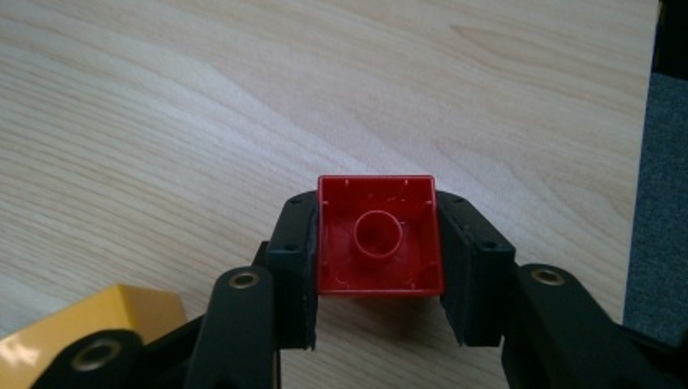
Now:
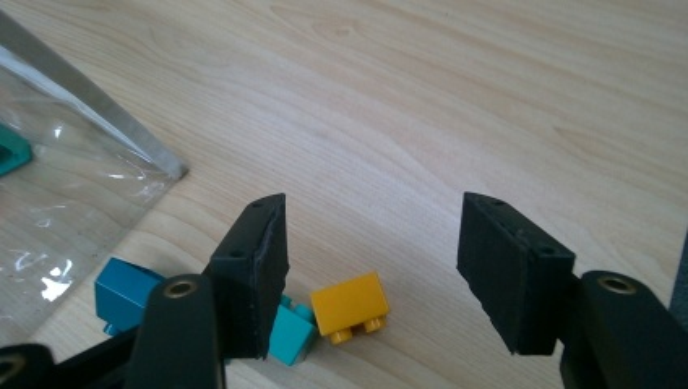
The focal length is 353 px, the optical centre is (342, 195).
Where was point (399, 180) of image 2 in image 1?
[223, 127]
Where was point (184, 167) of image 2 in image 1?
out of view
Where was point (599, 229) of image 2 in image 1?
[524, 162]
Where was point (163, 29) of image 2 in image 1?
out of view
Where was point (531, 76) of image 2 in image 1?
out of view
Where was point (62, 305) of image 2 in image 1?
out of view
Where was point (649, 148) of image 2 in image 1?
[581, 41]
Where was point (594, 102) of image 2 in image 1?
out of view
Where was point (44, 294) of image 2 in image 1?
out of view
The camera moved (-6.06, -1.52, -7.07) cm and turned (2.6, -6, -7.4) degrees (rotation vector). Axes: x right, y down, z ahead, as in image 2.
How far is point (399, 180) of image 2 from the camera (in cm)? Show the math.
In image 1: (223, 127)
Lens distortion: small
Without the rotation = (223, 127) rotated by (-2.6, 6, 7.4) degrees = (272, 133)
Disparity in x = 272 - 399 = -127 px
Pixels from centre = 272 - 342 = -70 px
Depth = (focal length * move right - pixels from centre * move ahead) / disparity = (353 * (-6.06) - (-70) * (-7.07)) / (-127) = (-2139.18 - 494.9) / (-127) = -2634.08 / (-127) = 20.7 cm
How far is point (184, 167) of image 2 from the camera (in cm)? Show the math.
In image 1: out of view, so can't triangulate
Estimated depth ≈ 21.1 cm
